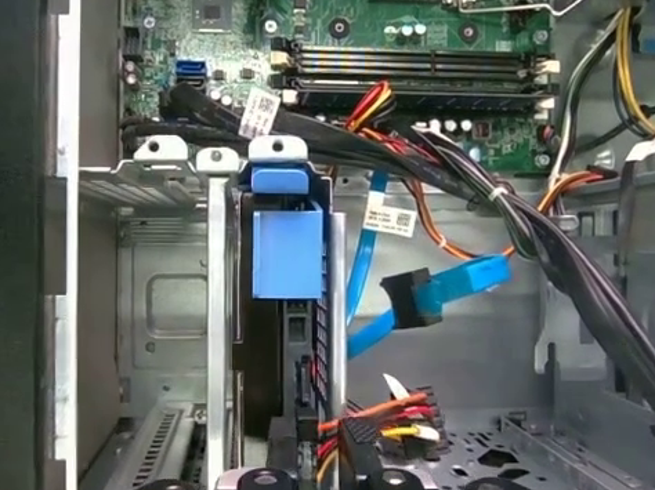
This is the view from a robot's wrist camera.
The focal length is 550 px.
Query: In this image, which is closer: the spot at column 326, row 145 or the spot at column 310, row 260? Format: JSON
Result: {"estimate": "spot at column 310, row 260"}
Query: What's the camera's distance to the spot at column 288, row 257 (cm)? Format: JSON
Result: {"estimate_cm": 16.3}
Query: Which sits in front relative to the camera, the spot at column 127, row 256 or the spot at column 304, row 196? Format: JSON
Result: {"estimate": "spot at column 304, row 196"}
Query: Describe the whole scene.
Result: This is a view inside an open desktop computer case. A green circuit board with memory slots is at the top, and bundles of black and colored cables run across the middle and right. A blue plastic piece sits on a drive bay near the center, with bare metal panels around it.
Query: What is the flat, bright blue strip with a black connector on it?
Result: A blue cable, likely a SATA data cable.
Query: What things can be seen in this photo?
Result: Green circuit board, memory slots, black cable bundles, colored wires, blue cable, blue plastic piece, white labels, metal case.
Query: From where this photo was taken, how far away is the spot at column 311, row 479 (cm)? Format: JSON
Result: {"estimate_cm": 16.2}
